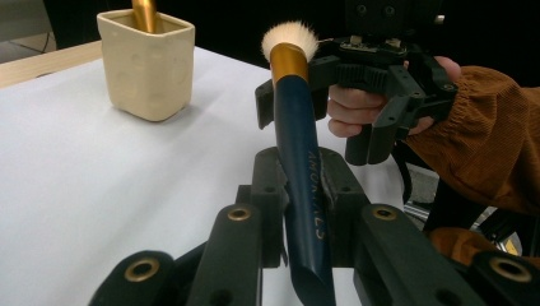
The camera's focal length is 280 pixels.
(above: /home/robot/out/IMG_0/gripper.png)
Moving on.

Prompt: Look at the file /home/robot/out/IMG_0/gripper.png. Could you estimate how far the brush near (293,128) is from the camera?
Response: 9.8 cm.

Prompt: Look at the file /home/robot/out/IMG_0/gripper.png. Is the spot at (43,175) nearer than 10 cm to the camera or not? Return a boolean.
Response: False

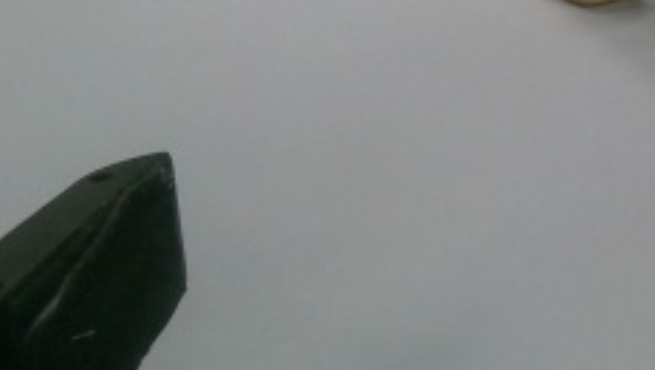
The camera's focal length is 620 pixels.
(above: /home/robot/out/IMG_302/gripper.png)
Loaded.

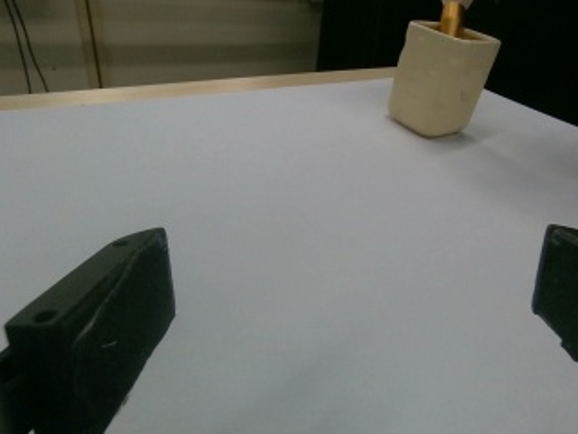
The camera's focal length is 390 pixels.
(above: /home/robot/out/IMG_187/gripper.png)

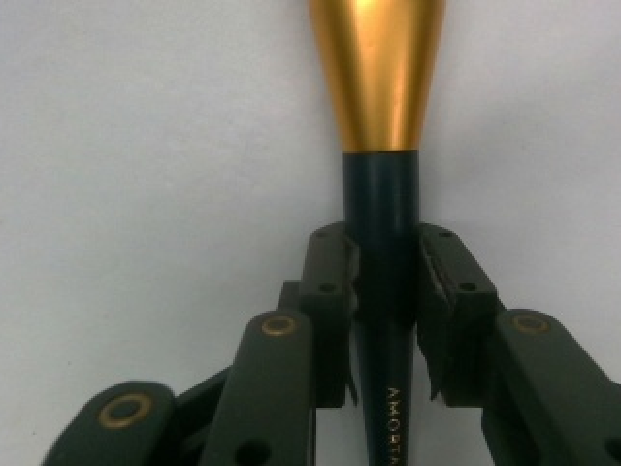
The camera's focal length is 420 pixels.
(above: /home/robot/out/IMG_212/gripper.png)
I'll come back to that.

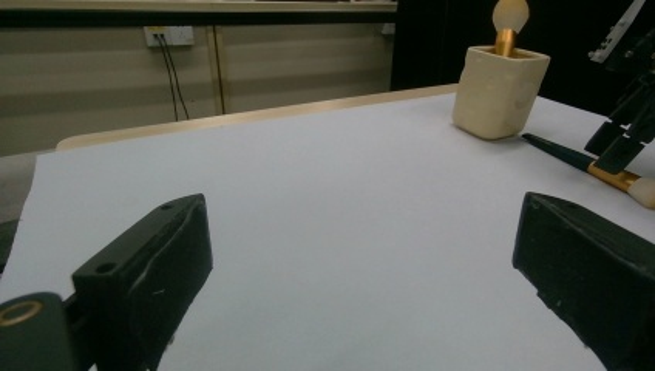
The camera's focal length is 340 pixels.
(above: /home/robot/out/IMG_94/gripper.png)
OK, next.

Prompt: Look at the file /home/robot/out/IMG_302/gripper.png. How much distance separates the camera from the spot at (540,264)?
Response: 23.3 cm.

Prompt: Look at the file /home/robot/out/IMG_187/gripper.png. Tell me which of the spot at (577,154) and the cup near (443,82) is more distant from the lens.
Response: The spot at (577,154).

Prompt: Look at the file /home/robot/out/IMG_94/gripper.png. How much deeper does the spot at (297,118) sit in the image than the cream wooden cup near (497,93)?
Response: 7.4 cm.

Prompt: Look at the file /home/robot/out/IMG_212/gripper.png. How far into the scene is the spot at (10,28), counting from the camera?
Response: 9.8 cm.

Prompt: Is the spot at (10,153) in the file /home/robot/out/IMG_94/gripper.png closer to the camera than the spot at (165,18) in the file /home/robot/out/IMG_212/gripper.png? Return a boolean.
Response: False

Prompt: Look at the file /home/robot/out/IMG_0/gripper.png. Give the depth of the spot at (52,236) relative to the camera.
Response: 20.5 cm.

